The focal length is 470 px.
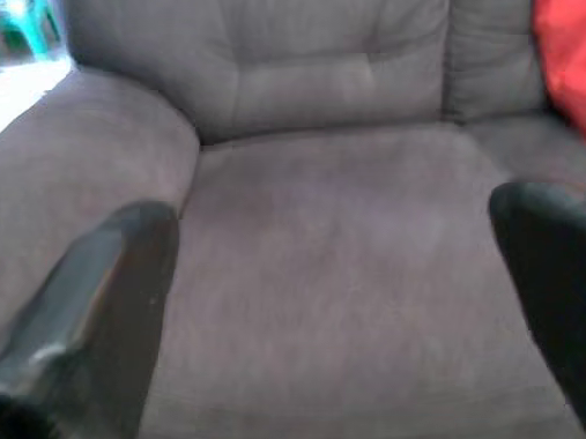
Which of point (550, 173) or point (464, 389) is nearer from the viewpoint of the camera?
point (464, 389)

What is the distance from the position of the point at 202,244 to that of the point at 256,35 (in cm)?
40.0

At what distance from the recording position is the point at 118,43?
0.772 meters

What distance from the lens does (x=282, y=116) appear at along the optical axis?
82.1cm

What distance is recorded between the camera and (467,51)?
84.9 centimetres

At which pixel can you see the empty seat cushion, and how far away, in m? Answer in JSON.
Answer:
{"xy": [362, 262], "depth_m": 0.535}

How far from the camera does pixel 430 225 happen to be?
57.7 cm

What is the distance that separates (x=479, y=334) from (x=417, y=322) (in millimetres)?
64

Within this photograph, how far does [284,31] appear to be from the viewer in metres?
0.785

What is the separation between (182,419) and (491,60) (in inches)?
30.68

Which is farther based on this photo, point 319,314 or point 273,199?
point 273,199

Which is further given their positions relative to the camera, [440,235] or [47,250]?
[440,235]

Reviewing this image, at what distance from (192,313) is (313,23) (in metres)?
0.538

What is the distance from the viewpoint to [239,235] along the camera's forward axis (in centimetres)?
58.5

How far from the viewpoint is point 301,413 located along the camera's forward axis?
1.537ft

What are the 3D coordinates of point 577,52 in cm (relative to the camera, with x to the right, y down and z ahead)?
(46.3, -27.2, 78.2)

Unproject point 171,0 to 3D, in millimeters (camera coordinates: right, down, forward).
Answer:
(-201, -362, 760)

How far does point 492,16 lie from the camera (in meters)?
0.832
